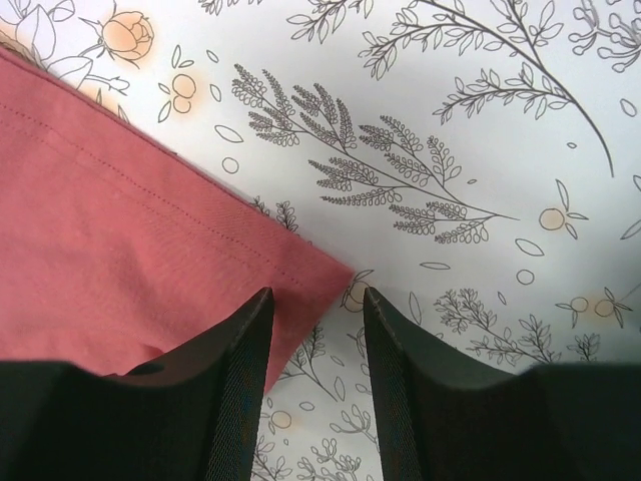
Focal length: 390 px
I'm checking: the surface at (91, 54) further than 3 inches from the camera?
yes

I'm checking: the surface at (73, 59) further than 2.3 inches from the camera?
yes

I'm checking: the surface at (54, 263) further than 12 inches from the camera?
no

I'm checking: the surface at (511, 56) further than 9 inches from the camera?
no

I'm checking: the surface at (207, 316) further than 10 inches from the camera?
no

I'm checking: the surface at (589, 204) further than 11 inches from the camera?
no

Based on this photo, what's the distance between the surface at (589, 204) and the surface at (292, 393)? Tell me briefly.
As the crow flies, the surface at (589, 204) to the surface at (292, 393) is 5.3 inches.

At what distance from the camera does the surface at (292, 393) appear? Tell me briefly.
The surface at (292, 393) is at a depth of 6.7 inches.

